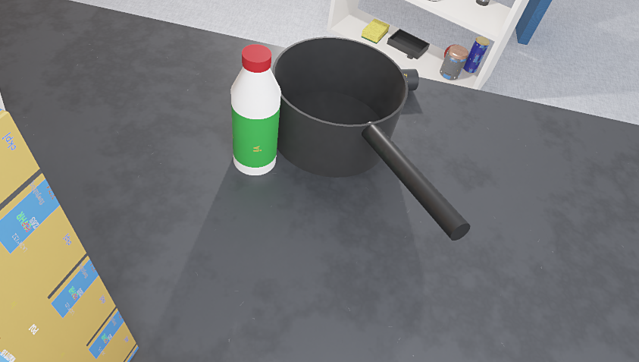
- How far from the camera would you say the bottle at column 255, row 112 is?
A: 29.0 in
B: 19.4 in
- B: 19.4 in
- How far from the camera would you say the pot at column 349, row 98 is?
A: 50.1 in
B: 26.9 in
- B: 26.9 in
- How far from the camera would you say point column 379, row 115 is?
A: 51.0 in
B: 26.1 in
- B: 26.1 in
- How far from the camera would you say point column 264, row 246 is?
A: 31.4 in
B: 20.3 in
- B: 20.3 in
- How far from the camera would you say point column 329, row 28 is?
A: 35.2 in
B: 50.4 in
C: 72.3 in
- C: 72.3 in
